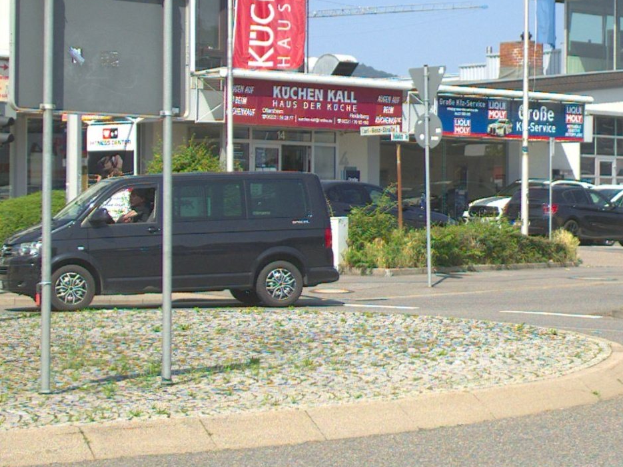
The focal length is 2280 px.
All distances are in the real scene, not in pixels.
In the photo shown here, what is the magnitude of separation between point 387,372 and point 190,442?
3.87 m

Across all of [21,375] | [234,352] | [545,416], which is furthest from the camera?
[234,352]

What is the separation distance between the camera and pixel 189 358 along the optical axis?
1785cm

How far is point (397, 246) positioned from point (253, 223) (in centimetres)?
764

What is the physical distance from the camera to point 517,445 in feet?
42.6

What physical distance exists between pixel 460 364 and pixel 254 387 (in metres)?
2.24

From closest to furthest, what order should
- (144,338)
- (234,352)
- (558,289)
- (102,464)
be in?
1. (102,464)
2. (234,352)
3. (144,338)
4. (558,289)

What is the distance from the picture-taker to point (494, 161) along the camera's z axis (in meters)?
66.8

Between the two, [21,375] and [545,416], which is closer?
[545,416]

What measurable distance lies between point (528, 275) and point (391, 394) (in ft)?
82.2

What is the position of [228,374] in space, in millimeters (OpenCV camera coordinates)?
(-586, 987, 16091)

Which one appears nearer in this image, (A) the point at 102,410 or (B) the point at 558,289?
(A) the point at 102,410

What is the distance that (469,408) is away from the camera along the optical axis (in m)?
14.1

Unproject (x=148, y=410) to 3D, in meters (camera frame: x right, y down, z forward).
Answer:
(-0.96, 1.03, 13.46)

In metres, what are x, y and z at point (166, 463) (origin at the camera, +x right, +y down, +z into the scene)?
(-0.77, 1.21, 12.17)

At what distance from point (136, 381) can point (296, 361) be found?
187cm

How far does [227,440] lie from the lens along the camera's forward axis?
12766mm

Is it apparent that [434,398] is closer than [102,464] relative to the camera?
No

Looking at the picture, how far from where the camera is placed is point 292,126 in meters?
58.4

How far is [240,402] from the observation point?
46.2 ft

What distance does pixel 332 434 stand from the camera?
43.3ft

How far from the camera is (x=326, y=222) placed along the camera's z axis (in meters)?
32.9

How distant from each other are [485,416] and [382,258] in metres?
25.8
